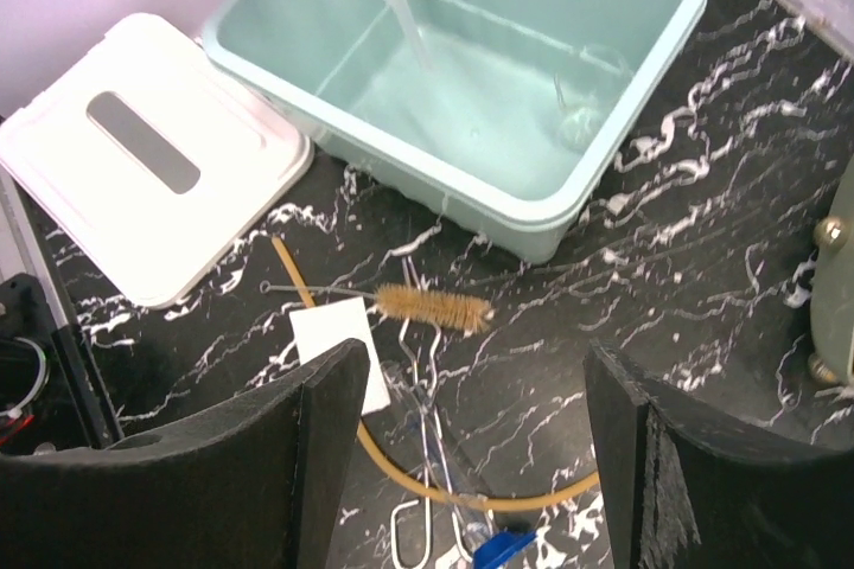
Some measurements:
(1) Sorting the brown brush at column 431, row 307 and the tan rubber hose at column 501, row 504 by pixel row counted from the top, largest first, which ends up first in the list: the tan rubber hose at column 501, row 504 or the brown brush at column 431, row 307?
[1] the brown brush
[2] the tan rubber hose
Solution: 2
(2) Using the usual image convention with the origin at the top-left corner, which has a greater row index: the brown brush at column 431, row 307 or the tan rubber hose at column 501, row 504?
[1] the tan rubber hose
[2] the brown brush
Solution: 1
